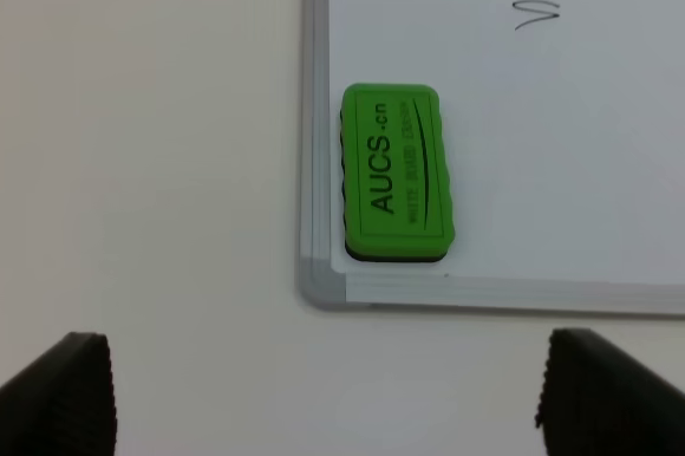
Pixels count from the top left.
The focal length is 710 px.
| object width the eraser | 5.9 cm |
